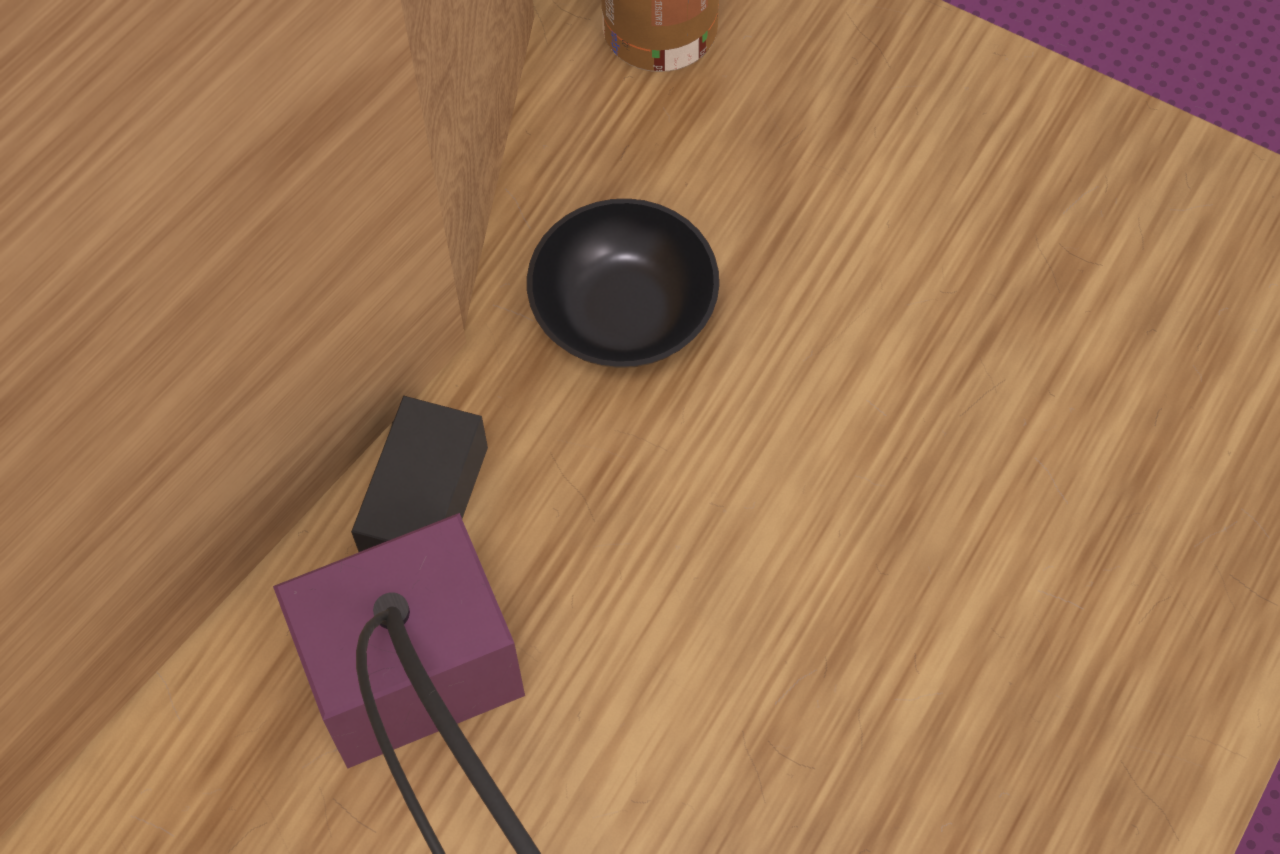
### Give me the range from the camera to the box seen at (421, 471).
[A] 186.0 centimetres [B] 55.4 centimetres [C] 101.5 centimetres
[C] 101.5 centimetres

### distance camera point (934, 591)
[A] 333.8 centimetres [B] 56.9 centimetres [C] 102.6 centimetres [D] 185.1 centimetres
[C] 102.6 centimetres

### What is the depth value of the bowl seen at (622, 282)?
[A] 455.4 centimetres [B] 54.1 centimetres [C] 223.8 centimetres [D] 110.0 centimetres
[D] 110.0 centimetres

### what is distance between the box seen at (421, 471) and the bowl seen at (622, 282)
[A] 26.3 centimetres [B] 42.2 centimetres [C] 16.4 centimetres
[C] 16.4 centimetres

